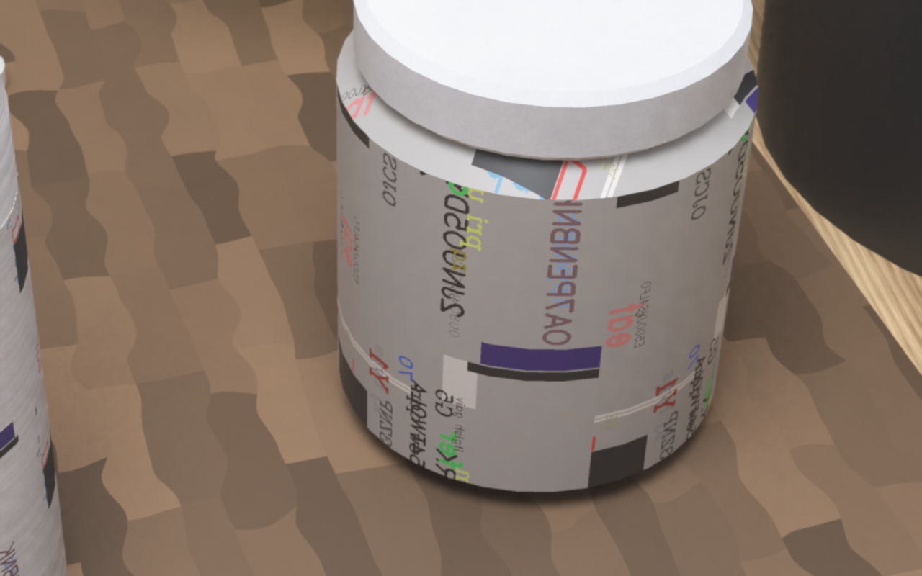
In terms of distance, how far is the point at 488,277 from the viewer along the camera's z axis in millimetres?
385

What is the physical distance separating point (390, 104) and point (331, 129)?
0.485 ft

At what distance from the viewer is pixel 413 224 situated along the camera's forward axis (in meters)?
0.386

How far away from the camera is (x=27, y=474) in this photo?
0.367 metres

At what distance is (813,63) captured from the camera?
0.490 metres

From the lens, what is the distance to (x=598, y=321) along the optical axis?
391 mm

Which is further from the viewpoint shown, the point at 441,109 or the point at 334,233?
the point at 334,233

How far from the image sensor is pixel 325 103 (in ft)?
1.757

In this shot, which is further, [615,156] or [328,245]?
[328,245]

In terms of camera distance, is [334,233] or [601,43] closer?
[601,43]

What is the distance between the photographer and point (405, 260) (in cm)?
39.3

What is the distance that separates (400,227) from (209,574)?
0.080 m

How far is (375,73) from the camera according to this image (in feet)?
1.251

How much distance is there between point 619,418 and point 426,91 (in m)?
0.083

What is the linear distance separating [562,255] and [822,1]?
0.134m

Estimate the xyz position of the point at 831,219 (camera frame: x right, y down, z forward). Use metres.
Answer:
(0.091, -0.017, 0.503)

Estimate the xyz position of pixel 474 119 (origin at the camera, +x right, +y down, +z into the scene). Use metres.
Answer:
(0.002, -0.030, 0.368)
